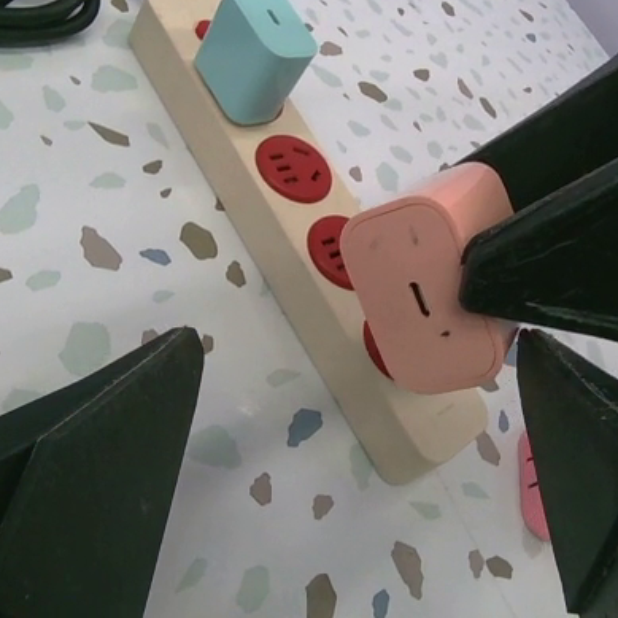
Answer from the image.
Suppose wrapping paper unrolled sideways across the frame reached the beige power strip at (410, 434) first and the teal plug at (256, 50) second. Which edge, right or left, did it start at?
right
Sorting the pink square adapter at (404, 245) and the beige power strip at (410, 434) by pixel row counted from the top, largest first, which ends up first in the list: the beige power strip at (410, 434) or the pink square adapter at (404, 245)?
the beige power strip
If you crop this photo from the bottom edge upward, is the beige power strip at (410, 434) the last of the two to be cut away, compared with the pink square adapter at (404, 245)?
no
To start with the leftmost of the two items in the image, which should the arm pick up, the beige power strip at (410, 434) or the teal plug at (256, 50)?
the teal plug
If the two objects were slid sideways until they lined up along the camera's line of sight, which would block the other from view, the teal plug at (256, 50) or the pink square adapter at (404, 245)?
the pink square adapter
